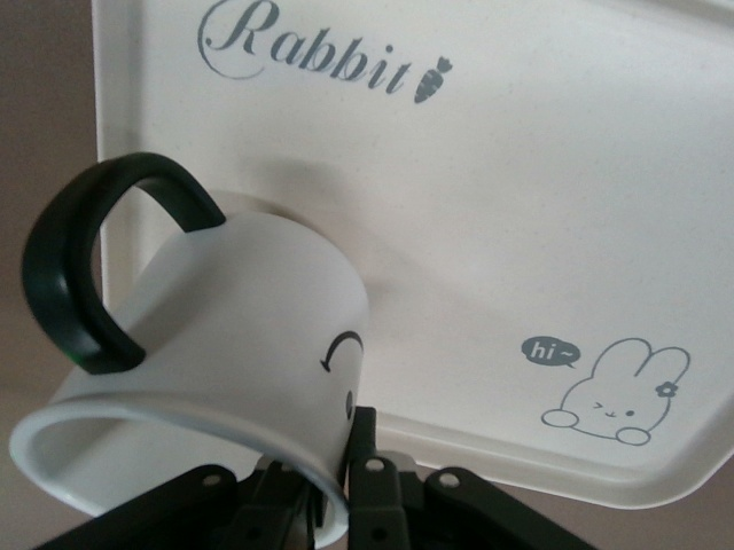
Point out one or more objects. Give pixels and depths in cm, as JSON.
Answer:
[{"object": "white cup", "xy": [229, 332], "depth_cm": 11.8}, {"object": "tray", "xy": [516, 205], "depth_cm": 17.4}]

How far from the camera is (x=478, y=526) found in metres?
0.096

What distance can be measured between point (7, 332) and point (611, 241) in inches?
11.32

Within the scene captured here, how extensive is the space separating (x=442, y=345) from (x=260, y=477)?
11.0cm

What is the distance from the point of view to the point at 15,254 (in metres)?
0.201

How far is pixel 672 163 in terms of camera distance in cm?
16.2

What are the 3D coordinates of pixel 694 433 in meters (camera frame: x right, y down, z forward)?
(0.165, 0.078, 0.224)

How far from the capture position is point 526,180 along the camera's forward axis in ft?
0.553

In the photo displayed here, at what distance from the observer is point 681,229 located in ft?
0.572

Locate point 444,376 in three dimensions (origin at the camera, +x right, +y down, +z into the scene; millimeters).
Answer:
(36, 47, 216)

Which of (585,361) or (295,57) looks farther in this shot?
(585,361)

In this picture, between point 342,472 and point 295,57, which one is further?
point 295,57

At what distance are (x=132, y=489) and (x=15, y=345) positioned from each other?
13.2 cm

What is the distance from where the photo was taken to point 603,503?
24.1 centimetres

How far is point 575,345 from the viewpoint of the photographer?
0.666ft

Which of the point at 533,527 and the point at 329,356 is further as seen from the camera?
the point at 329,356

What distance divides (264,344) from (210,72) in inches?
4.01

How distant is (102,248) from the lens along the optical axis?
18.5 cm
